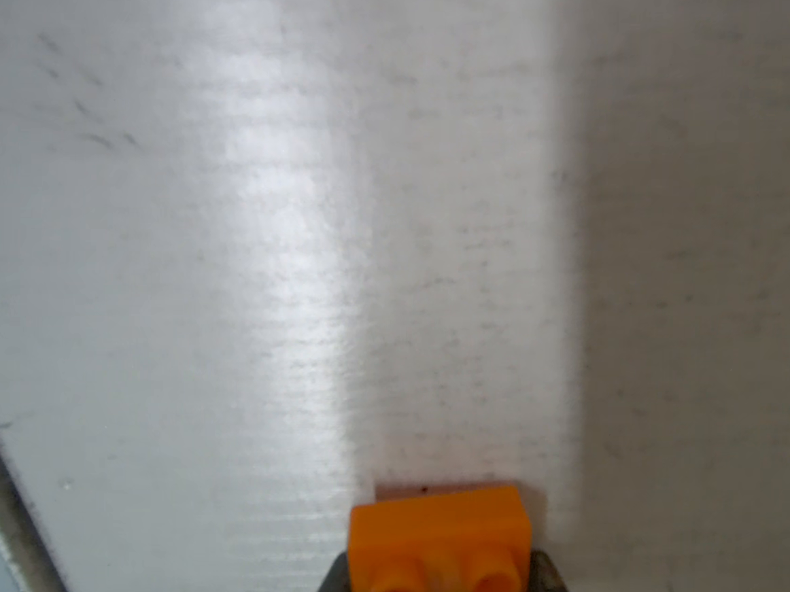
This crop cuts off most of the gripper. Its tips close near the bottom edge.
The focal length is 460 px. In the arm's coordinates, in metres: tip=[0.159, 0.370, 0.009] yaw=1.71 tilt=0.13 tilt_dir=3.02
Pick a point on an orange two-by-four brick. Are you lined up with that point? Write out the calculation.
Orange two-by-four brick: pixel (436, 551)
Where the gripper would land: (447, 584)
Error right in the image ≈ -0.003 m
Error up in the image ≈ 0.018 m
Image right, in the arm's axes = (cos(yaw), sin(yaw)) = (cos(1.71), sin(1.71)) = (-0.139, 0.990)
Image up, in the arm's axes = (-sin(yaw), cos(yaw)) = (-0.990, -0.139)
Move = error right × image right + error up × image up = -0.003 × (-0.139, 0.990) + 0.018 × (-0.990, -0.139) = (-0.017, -0.005) m
Goal = tip + move = (0.159, 0.370) + (-0.017, -0.005) = (0.142, 0.365) m
Distance to move = √((-0.017)² + (-0.005)²) = 0.018 m
Lined up (within 0.02 m)? 0.018 < 0.02, so yes
